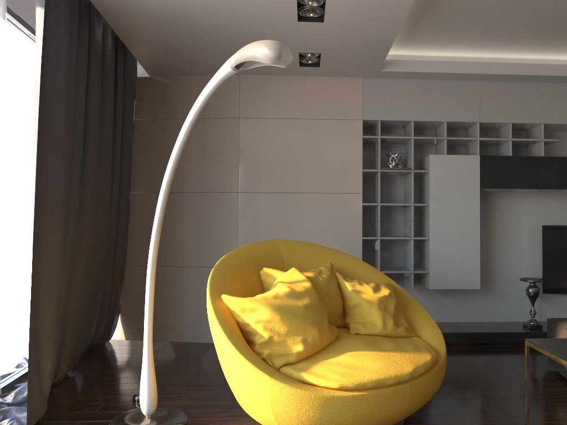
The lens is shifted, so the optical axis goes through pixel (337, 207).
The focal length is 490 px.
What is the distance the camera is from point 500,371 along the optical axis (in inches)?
145

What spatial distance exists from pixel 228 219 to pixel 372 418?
266cm

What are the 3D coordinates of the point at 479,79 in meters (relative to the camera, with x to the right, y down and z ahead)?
(1.36, -1.23, 4.66)

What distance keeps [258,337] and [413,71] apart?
2.97 metres

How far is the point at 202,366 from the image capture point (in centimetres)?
376

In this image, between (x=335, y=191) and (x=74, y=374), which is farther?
(x=335, y=191)

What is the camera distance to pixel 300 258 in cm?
328

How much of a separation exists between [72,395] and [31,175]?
1.60m

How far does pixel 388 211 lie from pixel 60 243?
3.01 metres

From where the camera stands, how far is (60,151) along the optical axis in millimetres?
2899

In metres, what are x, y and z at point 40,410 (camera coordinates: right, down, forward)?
(-1.62, 1.11, 2.66)

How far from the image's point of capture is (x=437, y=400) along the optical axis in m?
3.07

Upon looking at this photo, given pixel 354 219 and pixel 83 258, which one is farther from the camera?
pixel 354 219

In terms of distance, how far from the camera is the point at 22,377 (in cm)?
340

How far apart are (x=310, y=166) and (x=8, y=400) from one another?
284 centimetres

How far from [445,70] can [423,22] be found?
0.75 meters

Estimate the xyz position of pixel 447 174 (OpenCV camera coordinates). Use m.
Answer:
(1.05, -0.32, 4.65)

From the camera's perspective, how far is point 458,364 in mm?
3851

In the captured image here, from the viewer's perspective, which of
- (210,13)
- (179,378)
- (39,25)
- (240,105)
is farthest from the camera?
(240,105)

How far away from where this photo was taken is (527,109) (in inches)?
186

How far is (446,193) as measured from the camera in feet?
15.2

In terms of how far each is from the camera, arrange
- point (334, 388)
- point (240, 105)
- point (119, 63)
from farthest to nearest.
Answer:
point (240, 105)
point (119, 63)
point (334, 388)
